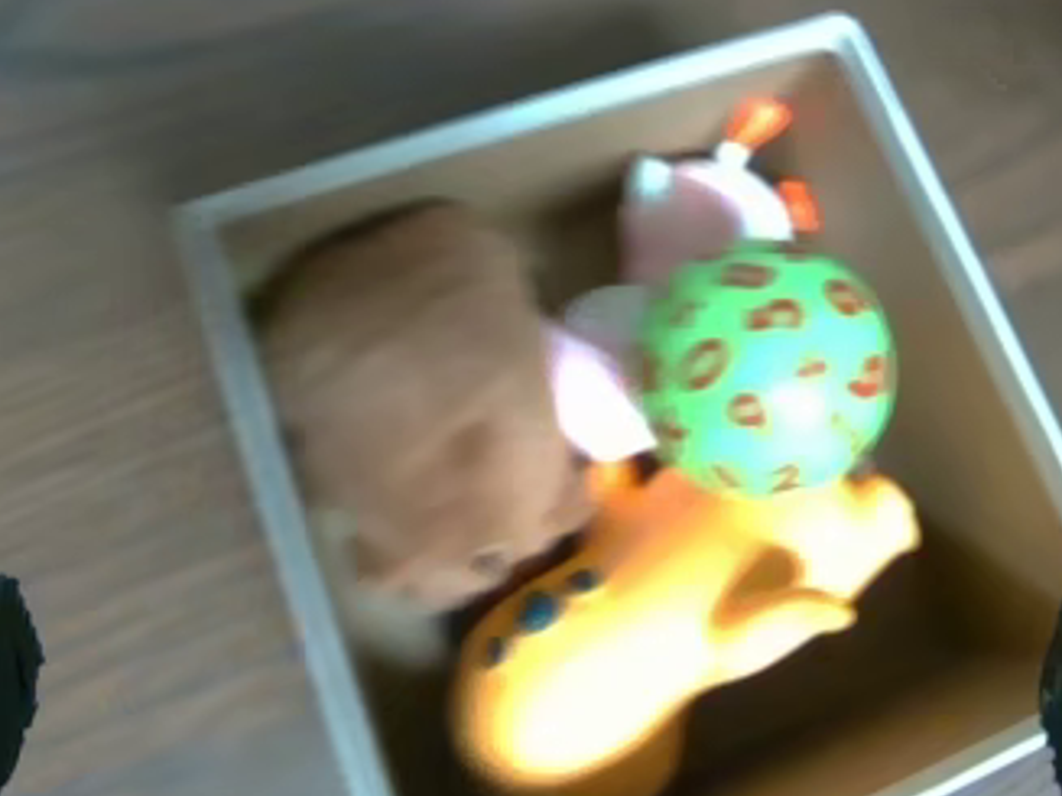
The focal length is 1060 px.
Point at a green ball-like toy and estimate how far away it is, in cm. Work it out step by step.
Pixel: (768, 352)
Edges: (644, 391), (889, 342)
Span in pixels = √((889 - 644)² + (391 - 342)²) = 250 px
Physical span ≈ 6.4 cm
Depth = focal length · physical span / span in pixels = 1060 · 6.4 / 250 = 27.1 cm
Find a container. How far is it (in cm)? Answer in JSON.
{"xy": [891, 713], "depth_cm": 30.4}
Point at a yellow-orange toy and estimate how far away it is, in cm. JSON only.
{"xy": [712, 579], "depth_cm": 27.9}
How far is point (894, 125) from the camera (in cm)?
28.4
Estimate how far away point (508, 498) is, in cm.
28.2
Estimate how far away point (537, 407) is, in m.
0.288
